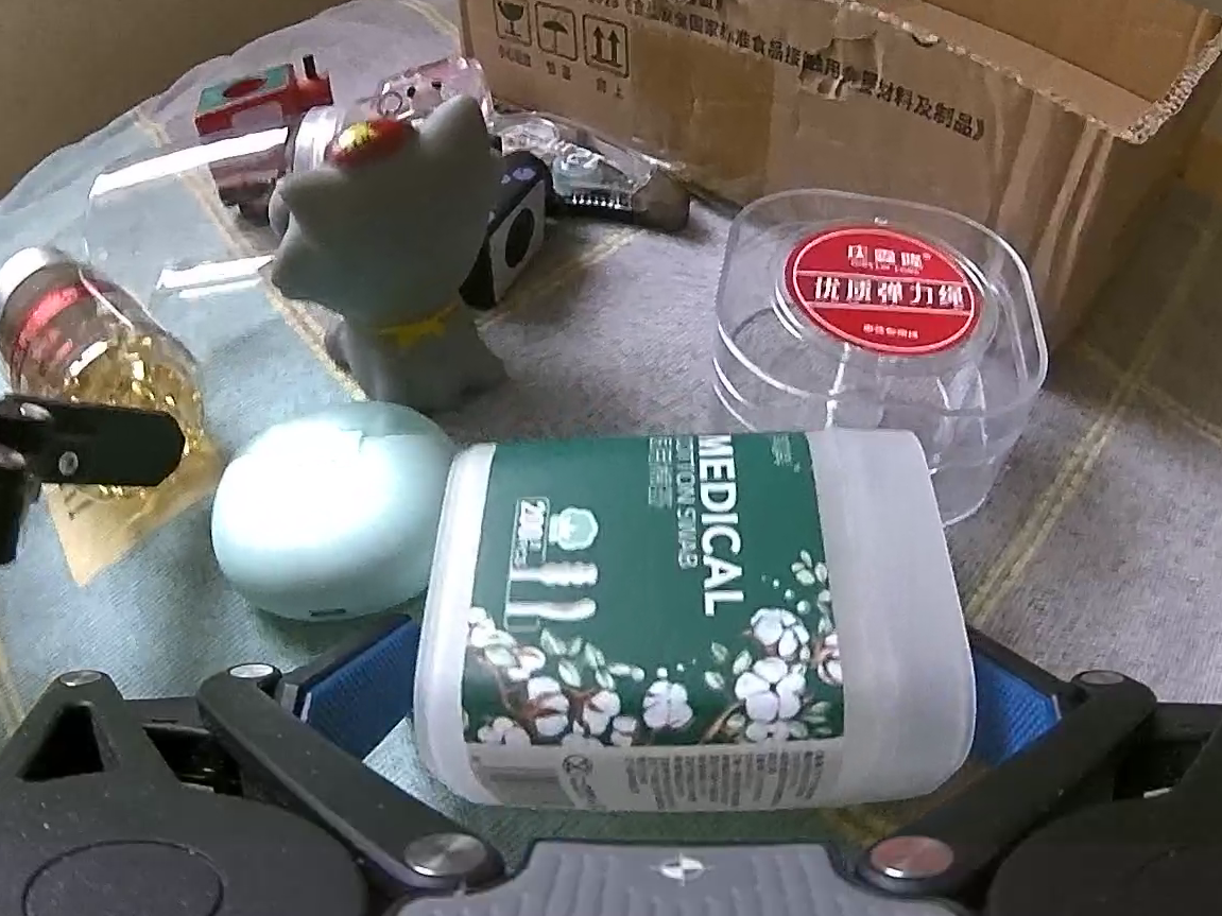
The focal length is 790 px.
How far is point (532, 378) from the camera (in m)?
0.201
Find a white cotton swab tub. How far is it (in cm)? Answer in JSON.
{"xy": [693, 618], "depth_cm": 11.3}
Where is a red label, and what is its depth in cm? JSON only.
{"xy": [877, 342], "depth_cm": 15.6}
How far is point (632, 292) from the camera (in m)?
0.223
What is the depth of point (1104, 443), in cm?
19.1
